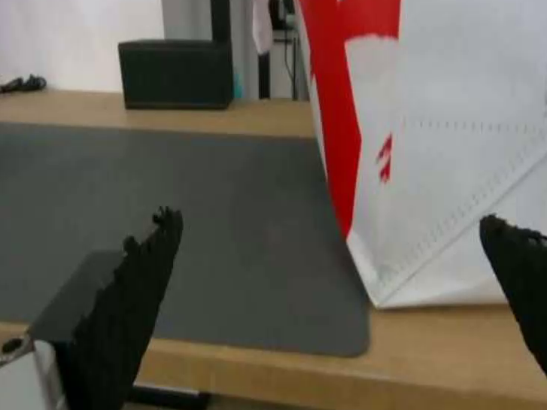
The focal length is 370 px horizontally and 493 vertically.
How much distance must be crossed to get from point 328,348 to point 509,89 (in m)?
0.149

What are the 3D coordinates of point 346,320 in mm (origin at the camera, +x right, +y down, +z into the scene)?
(45, 53, 222)

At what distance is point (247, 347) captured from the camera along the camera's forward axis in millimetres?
210

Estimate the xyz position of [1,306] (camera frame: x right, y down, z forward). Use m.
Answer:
(-0.185, 0.052, 0.262)

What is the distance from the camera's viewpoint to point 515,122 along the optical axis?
0.202m

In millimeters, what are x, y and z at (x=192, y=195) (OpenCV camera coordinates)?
(-83, -7, 393)

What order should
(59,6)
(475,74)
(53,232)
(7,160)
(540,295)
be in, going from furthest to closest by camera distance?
(59,6), (7,160), (53,232), (475,74), (540,295)

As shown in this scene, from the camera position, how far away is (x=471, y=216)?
0.215 metres

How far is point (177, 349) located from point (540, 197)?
225 millimetres

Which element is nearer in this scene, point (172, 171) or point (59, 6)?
point (172, 171)

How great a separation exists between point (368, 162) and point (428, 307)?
8.1 cm

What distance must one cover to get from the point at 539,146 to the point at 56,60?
1.027 m

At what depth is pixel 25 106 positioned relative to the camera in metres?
0.802

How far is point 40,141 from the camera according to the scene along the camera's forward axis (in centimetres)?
57.1

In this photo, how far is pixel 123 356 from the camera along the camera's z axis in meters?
0.093

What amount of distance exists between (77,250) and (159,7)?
655mm

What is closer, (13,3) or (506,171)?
(506,171)

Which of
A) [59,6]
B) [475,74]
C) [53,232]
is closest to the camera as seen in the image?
[475,74]

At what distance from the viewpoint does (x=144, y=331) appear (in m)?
0.105

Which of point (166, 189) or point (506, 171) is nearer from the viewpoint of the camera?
point (506, 171)

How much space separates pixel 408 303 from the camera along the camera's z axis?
22.3 centimetres

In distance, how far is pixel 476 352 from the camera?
195mm

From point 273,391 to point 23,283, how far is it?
203 millimetres
